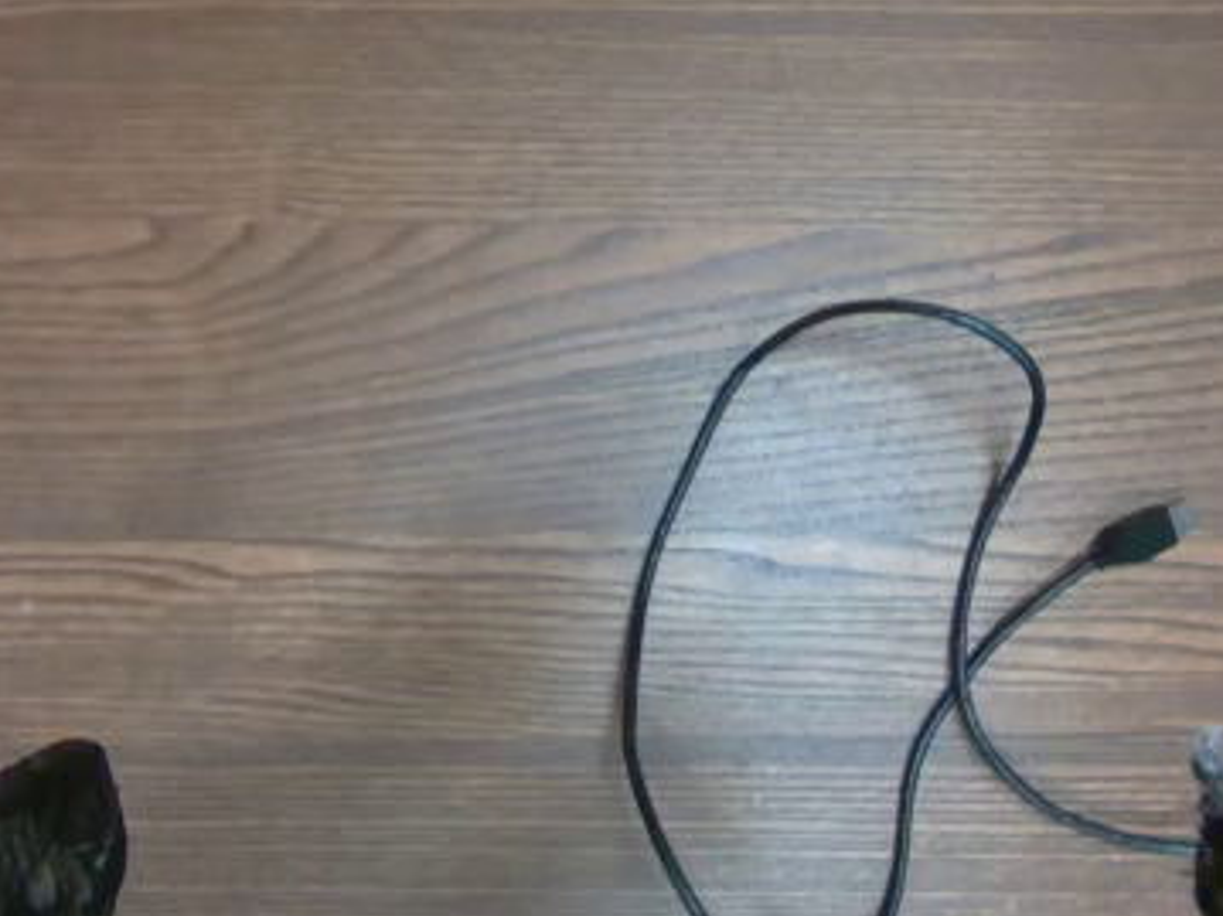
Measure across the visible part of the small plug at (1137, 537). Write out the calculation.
Actual size ≈ 4.2 cm
Edge pixels: (1093, 560), (1191, 511)
Apparent size = √((1191 - 1093)² + (560 - 511)²) = 110 px
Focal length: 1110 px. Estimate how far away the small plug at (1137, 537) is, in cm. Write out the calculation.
Distance from the camera = focal length × actual size / apparent size = 1110 × 4.2 / 110 = 42.4 cm
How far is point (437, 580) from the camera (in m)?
0.404
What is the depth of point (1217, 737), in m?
0.408
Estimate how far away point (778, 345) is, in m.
0.425
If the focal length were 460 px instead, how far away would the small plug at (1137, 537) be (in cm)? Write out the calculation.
Distance from the camera = focal length × actual size / apparent size = 460 × 4.2 / 110 = 17.6 cm
